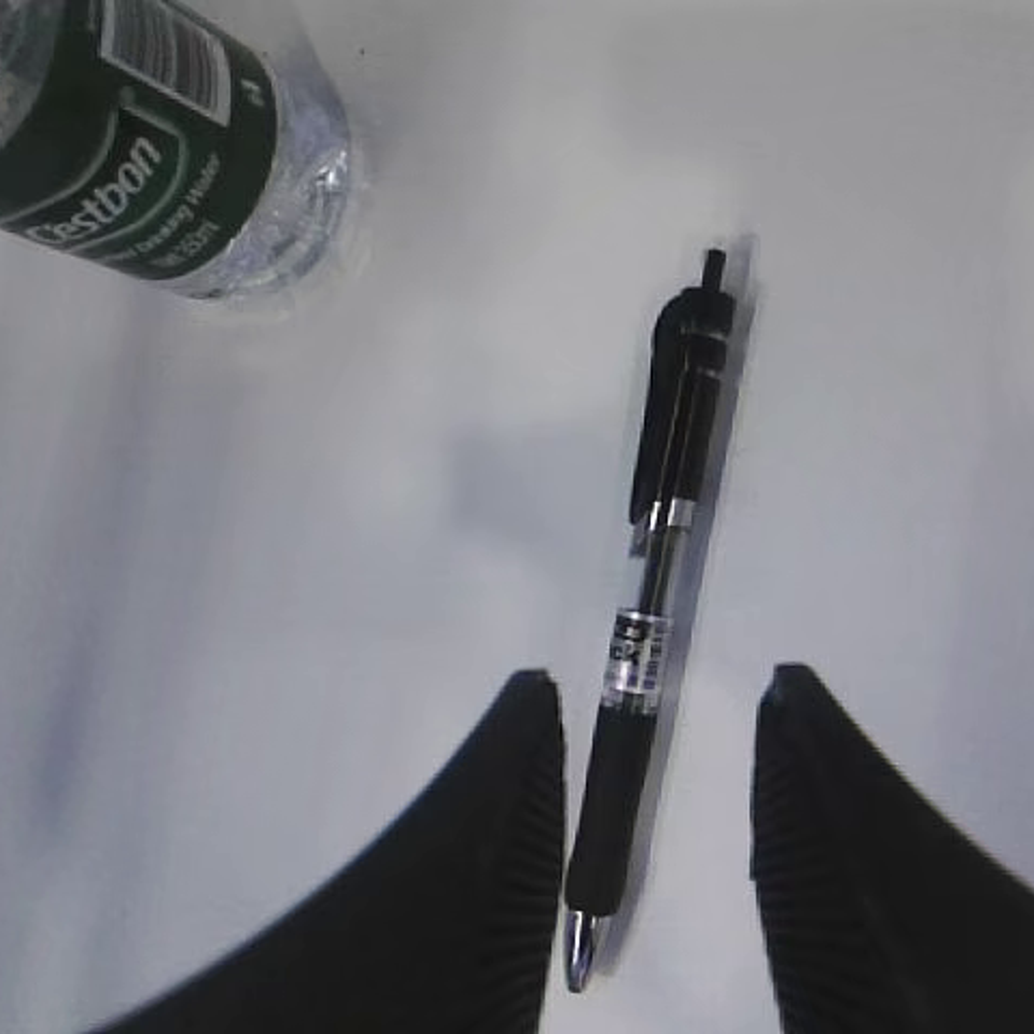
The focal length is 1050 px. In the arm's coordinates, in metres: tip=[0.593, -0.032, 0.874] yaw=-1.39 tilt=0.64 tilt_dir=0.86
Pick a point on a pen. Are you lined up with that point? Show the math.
Pen: pixel (692, 328)
Going straight down, the gripper lands at: (834, 635)
Gap right in the picture ≈ -0.027 m
Gap up in the picture ≈ 0.060 m
Picture right, in the arm's axes = (cos(yaw), sin(yaw)) = (cos(-1.39), sin(-1.39)) = (0.180, -0.984)
Picture up, in the arm's axes = (-sin(yaw), cos(yaw)) = (0.984, 0.180)
Move = gap right × picture right + gap up × picture up = -0.027 × (0.180, -0.984) + 0.060 × (0.984, 0.180) = (0.054, 0.037) m
New position = tip + move = (0.593, -0.032) + (0.054, 0.037) = (0.647, 0.005) m
Distance to move = √(0.054² + 0.037²) = 0.065 m
Lined up (within 0.02 m)? 0.065 ≥ 0.02, so no
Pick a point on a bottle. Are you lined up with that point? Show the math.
Bottle: pixel (171, 156)
Going straight down, the gripper lands at: (834, 635)
Gap right in the picture ≈ -0.124 m
Gap up in the picture ≈ 0.096 m
Picture right, in the arm's axes = (cos(yaw), sin(yaw)) = (cos(-1.39), sin(-1.39)) = (0.180, -0.984)
Picture up, in the arm's axes = (-sin(yaw), cos(yaw)) = (0.984, 0.180)
Move = gap right × picture right + gap up × picture up = -0.124 × (0.180, -0.984) + 0.096 × (0.984, 0.180) = (0.072, 0.139) m
New position = tip + move = (0.593, -0.032) + (0.072, 0.139) = (0.665, 0.107) m
Distance to move = √(0.072² + 0.139²) = 0.157 m
Lined up (within 0.02 m)? 0.157 ≥ 0.02, so no
